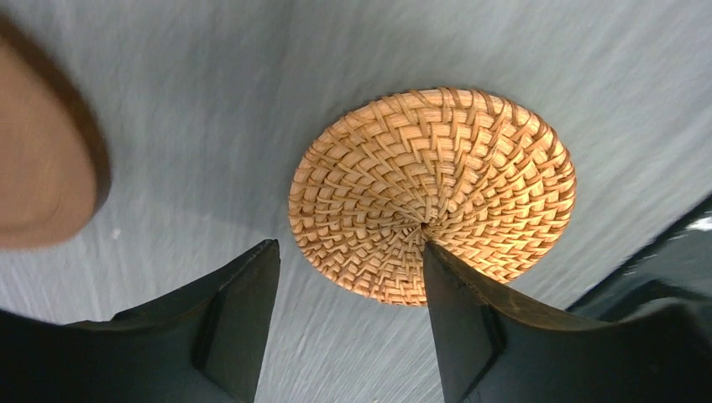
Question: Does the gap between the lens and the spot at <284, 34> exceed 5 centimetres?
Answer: Yes

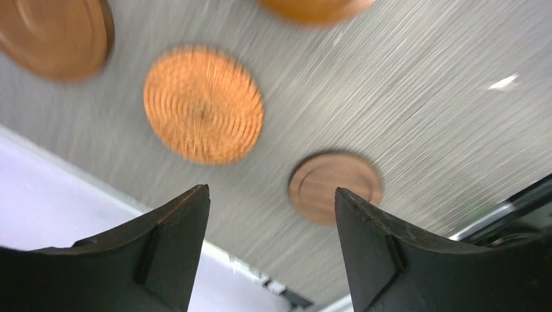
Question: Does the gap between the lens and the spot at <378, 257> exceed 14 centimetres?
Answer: No

